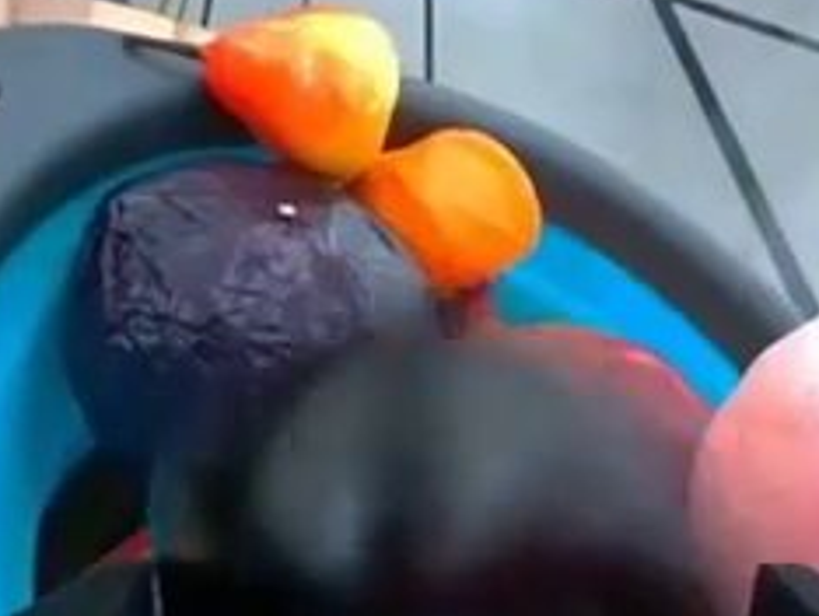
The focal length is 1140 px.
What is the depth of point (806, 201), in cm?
239.6
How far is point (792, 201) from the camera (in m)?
2.369
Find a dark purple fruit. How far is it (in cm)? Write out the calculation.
Pixel: (243, 271)
Edge pixels: (64, 357), (366, 218)
Size in the image = sqrt((366 - 64)**2 + (357 - 218)**2) = 332 px
True size ~ 5.5 cm
Depth = focal length * true size / size in the image = 1140 * 5.5 / 332 = 18.9 cm
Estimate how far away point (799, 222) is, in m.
2.327
